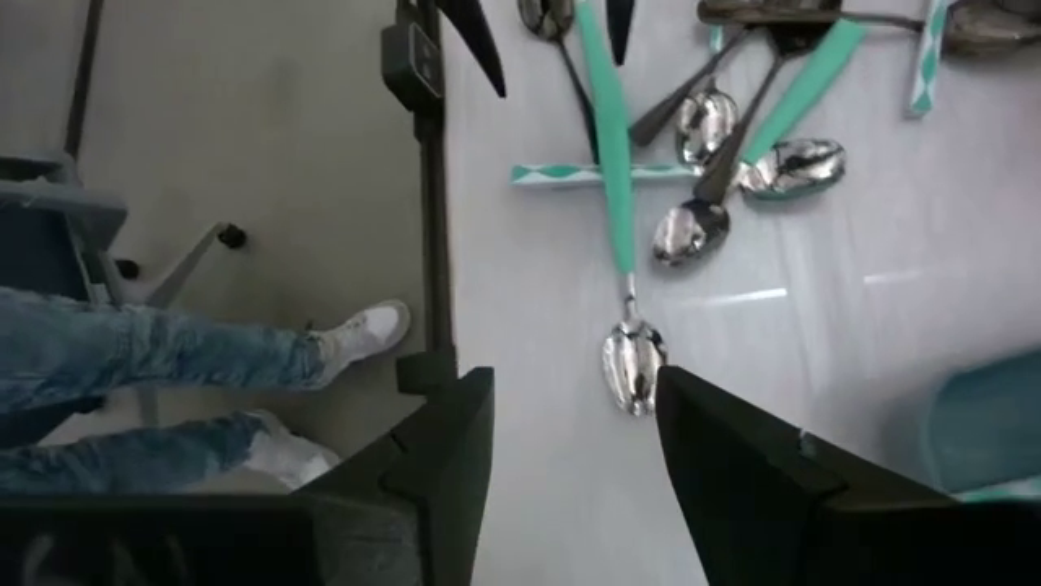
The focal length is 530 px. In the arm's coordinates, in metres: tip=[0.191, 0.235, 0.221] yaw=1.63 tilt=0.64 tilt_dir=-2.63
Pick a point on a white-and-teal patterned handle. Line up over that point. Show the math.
White-and-teal patterned handle: pixel (927, 64)
Spot straight below the gripper: (654, 396)
Error right in the image: about 0.167 m
Error up in the image: about 0.192 m
Image right, in the arm's axes = (cos(yaw), sin(yaw)) = (cos(1.63), sin(1.63)) = (-0.059, 0.998)
Image up, in the arm's axes = (-sin(yaw), cos(yaw)) = (-0.998, -0.059)
Move = error right * image right + error up * image up = 0.167 * (-0.059, 0.998) + 0.192 * (-0.998, -0.059) = (-0.201, 0.155) m
Goal = tip + move = (0.191, 0.235) + (-0.201, 0.155) = (-0.010, 0.390) m
Distance to move = sqrt((-0.201)^2 + 0.155^2) = 0.254 m
Lined up to begin with (within 0.02 m)? 0.254 >= 0.02, so no
